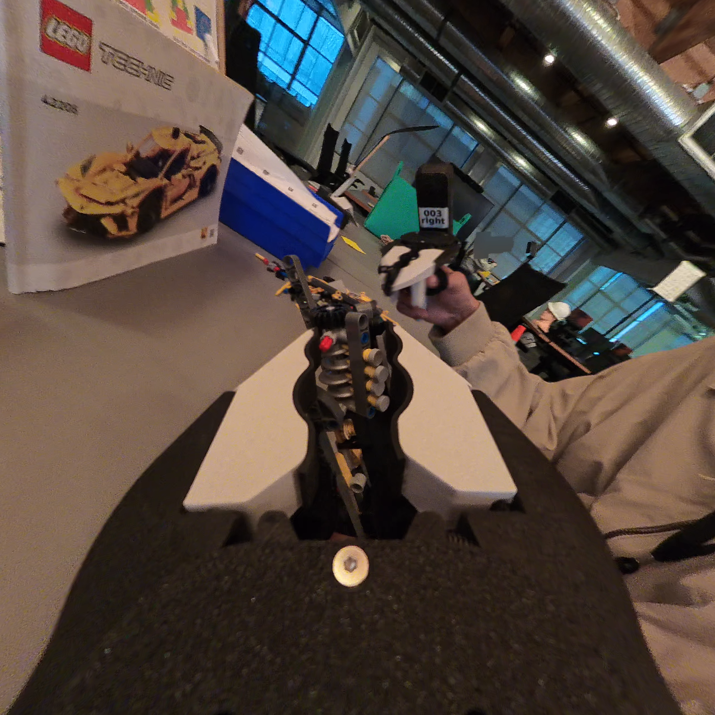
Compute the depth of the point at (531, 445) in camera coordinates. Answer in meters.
0.076 meters
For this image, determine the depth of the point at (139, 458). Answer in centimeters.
18.6 centimeters
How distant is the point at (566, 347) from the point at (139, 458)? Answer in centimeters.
383.5 centimeters
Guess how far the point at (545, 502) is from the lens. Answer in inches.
2.5 inches
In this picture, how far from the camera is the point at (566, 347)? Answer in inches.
126.0 inches
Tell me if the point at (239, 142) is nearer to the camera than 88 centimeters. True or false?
True
